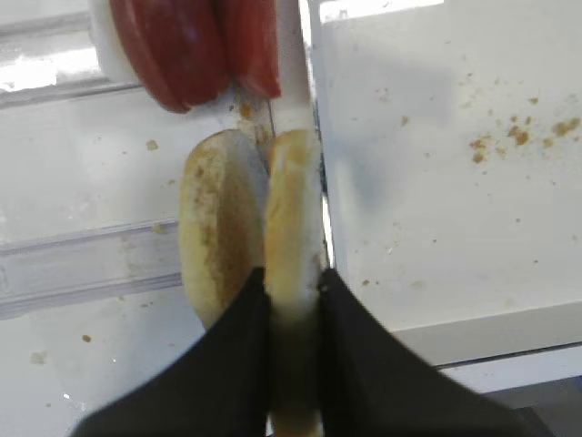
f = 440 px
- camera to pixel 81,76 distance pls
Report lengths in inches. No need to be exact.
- 8 in
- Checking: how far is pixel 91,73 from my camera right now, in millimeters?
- 212 mm
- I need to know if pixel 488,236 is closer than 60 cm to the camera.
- Yes
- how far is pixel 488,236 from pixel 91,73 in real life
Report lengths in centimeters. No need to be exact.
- 22 cm
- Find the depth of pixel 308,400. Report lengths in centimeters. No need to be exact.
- 10 cm
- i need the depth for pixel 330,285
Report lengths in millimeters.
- 105 mm
